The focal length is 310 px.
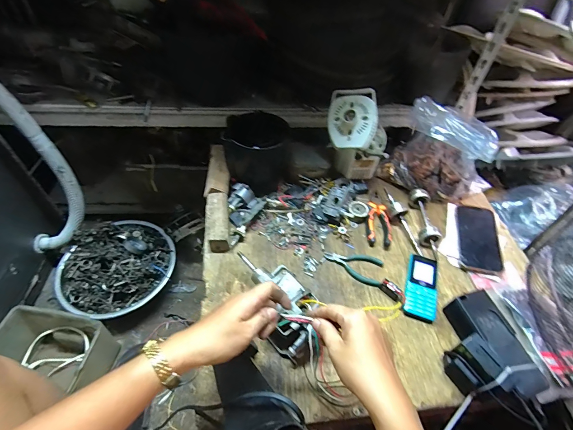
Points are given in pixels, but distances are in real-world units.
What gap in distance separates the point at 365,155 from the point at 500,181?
0.553 metres

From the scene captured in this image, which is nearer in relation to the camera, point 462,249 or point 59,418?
point 59,418

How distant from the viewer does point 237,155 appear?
65.7 cm

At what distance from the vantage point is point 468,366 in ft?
1.480

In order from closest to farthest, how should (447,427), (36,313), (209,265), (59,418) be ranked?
(59,418) < (447,427) < (209,265) < (36,313)

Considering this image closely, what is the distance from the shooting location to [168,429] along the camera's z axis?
2.280ft

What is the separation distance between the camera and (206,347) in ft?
1.071

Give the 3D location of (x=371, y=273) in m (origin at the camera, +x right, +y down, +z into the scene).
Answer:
(0.164, 0.114, 0.606)

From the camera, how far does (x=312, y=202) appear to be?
689 mm

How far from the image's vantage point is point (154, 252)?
88.4 centimetres

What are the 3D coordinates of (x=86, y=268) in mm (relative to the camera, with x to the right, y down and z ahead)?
(-513, 136, 803)

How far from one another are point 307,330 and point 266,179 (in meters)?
0.347

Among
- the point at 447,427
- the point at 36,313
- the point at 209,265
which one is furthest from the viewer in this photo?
the point at 36,313

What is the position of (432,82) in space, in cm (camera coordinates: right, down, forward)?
(34.5, -31.3, 74.0)

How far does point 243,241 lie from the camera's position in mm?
636

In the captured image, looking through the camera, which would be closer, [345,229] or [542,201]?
[345,229]

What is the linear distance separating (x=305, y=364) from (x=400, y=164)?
0.508 m

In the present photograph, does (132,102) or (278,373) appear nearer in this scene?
(278,373)

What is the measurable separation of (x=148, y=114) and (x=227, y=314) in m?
0.582

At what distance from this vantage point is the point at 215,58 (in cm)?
74.1

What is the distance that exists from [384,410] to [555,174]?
0.934 metres

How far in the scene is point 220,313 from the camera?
35.3cm

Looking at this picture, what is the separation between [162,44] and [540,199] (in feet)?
3.233
